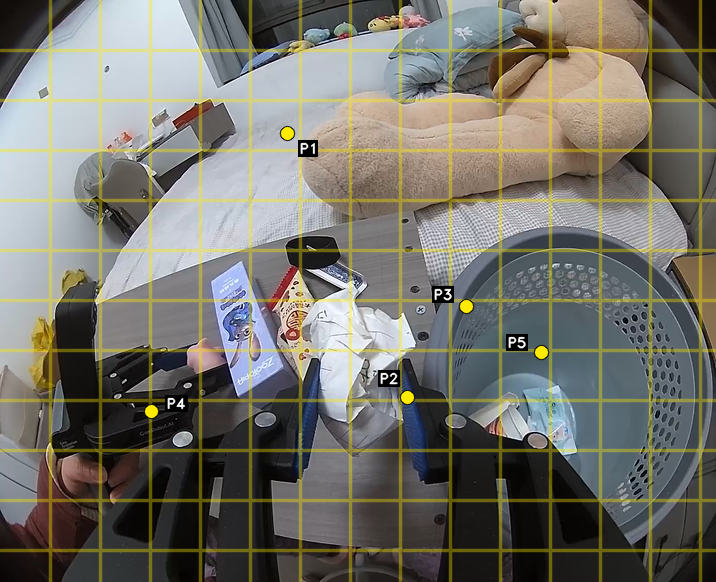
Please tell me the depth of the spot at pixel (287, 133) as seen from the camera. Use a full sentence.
The camera's distance to the spot at pixel (287, 133) comes out to 102.1 cm.
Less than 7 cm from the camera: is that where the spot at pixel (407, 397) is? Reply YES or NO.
NO
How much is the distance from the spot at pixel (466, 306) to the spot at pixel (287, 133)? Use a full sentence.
In the real scene, the spot at pixel (466, 306) and the spot at pixel (287, 133) are separated by 119.8 cm, point to point.
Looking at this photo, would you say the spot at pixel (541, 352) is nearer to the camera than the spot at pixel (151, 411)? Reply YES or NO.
NO
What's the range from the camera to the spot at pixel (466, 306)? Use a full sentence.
The spot at pixel (466, 306) is at a depth of 19.2 cm.
